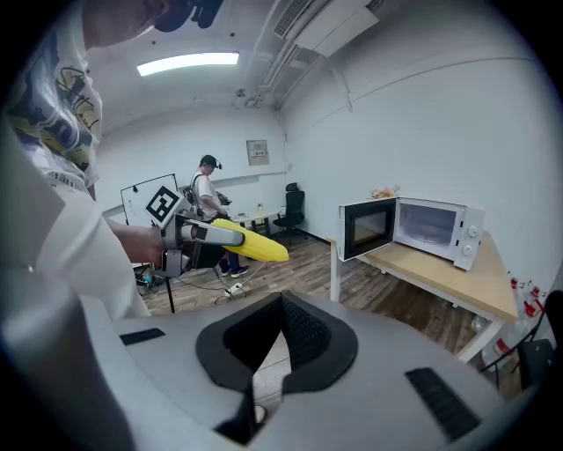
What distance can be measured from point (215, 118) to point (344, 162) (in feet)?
8.237

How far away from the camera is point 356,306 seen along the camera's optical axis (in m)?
1.028

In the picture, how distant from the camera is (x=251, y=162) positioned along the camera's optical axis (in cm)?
253.3

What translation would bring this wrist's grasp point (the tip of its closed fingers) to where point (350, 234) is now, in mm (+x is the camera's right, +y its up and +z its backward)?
(285, 15, -406)

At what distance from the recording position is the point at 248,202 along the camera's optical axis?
2.701 m

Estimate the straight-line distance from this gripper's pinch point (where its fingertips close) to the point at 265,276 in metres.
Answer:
1.731

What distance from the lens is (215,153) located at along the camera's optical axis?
220.6 centimetres

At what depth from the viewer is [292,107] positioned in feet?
6.947

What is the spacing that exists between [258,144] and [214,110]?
1159mm

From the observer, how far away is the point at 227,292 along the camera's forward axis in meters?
1.395

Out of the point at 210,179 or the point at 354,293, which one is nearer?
the point at 354,293

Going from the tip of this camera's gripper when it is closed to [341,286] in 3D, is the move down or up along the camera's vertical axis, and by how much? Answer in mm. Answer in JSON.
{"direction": "down", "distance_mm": 610}

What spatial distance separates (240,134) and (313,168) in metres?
1.630

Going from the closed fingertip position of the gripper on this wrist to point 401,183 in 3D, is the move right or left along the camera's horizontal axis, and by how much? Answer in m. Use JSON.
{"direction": "right", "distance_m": 1.175}

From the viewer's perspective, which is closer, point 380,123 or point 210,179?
point 380,123

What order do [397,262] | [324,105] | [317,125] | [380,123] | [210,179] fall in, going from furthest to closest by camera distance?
1. [210,179]
2. [317,125]
3. [324,105]
4. [380,123]
5. [397,262]

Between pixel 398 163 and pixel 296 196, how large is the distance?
188.1cm

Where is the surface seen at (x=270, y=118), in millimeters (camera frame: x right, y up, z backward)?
(-272, 2357, -2466)

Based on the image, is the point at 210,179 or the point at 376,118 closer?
the point at 376,118

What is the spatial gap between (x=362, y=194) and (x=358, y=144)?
0.601 meters

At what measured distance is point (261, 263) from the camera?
2.015 m

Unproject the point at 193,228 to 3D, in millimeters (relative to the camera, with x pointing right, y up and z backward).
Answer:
(-143, -5, -191)

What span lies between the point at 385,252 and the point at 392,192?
37.9 cm

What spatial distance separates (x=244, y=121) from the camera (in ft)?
7.459

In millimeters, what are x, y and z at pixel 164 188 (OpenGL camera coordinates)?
(-201, 63, -180)

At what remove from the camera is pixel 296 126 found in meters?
2.225

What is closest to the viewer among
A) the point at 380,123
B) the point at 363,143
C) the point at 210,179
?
the point at 380,123
